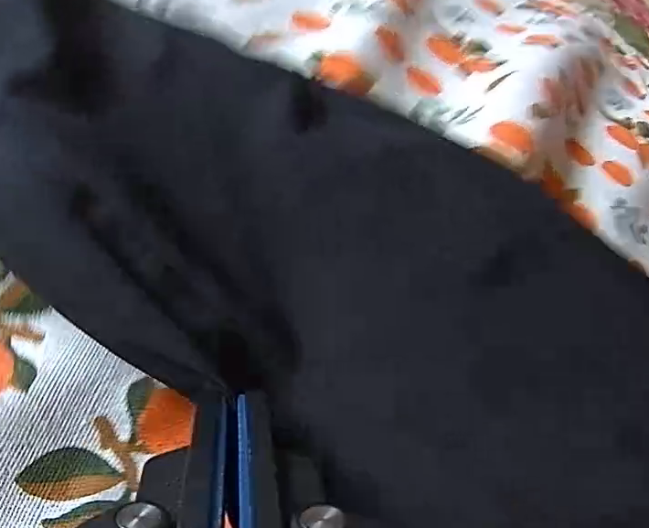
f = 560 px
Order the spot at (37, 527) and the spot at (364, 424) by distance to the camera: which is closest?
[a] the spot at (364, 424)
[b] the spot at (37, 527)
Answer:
[b] the spot at (37, 527)
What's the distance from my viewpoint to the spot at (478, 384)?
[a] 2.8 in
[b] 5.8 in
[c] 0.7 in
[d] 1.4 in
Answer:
[b] 5.8 in
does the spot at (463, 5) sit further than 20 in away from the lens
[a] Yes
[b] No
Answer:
[b] No
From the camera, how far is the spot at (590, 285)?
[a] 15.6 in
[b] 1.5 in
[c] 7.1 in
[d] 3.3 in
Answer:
[c] 7.1 in
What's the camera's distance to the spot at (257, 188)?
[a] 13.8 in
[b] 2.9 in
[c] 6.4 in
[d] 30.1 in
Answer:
[c] 6.4 in
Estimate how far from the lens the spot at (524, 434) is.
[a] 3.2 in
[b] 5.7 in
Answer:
[b] 5.7 in
